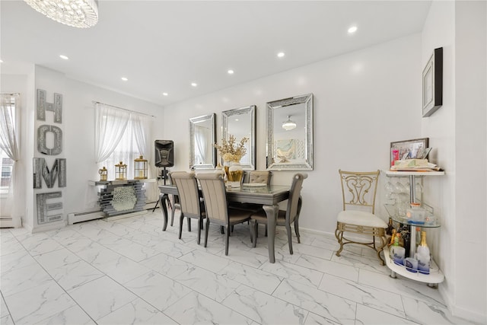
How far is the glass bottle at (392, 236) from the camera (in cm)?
204.7
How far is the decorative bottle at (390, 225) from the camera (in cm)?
231.1
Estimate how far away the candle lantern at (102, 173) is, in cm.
401.2
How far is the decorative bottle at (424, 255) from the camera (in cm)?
159.4
